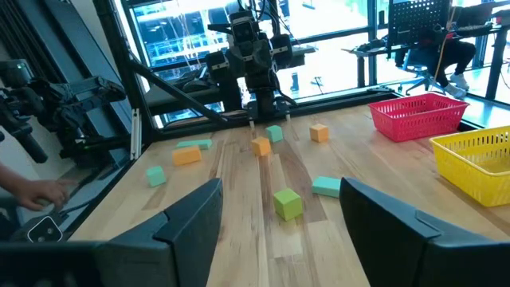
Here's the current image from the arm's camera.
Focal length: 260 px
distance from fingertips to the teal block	30.8cm
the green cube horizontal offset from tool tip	2.7cm to the right
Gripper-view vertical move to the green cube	down
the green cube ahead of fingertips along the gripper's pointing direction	20.9cm
